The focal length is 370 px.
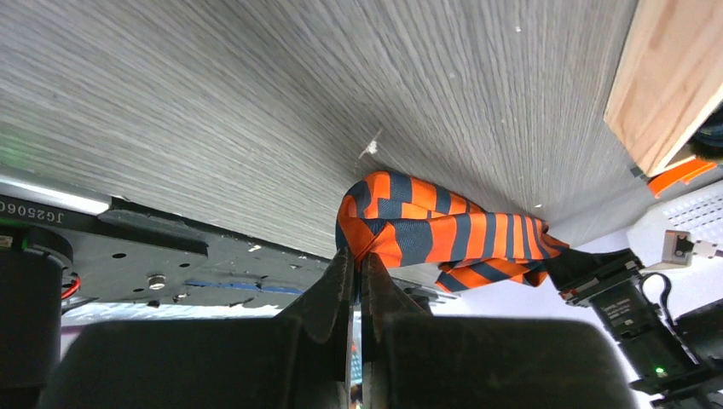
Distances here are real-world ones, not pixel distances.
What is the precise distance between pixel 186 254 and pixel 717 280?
0.98m

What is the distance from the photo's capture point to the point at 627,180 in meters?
0.43

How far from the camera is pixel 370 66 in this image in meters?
0.14

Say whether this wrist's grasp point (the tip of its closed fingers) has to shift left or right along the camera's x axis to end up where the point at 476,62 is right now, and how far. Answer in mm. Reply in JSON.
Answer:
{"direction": "right", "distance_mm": 51}

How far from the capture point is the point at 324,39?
0.12 meters

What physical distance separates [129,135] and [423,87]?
0.12 m

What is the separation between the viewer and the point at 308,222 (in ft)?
0.82

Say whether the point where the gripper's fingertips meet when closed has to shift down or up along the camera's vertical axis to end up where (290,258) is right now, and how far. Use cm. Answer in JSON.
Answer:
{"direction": "down", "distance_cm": 2.4}

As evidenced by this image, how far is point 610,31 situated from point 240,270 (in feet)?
0.89

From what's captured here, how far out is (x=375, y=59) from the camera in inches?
5.33

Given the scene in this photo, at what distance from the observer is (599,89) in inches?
8.28

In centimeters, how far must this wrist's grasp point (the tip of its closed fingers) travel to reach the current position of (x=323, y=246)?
15.4

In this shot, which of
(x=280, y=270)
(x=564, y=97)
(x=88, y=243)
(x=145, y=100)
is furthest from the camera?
(x=280, y=270)

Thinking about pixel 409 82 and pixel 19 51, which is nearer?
pixel 19 51

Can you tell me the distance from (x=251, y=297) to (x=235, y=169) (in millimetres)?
212

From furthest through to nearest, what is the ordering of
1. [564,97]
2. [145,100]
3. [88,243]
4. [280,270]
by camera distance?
[280,270] > [564,97] > [88,243] > [145,100]

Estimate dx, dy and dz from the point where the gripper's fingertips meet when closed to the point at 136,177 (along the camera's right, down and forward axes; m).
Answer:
(-0.091, -0.030, 0.003)

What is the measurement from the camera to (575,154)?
0.29 metres

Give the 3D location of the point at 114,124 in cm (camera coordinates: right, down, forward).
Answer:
(-8.4, -2.8, 12.4)

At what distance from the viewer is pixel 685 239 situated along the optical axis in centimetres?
42.6

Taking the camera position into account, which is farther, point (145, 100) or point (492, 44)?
point (492, 44)

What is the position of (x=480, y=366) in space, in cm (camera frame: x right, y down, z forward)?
(1.0, 1.4, 3.1)

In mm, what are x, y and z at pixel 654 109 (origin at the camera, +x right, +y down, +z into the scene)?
(145, -48, 180)

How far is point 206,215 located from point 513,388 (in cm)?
19.3

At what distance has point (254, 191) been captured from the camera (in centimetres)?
19.0

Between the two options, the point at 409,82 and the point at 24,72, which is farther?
the point at 409,82

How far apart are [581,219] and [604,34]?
458mm
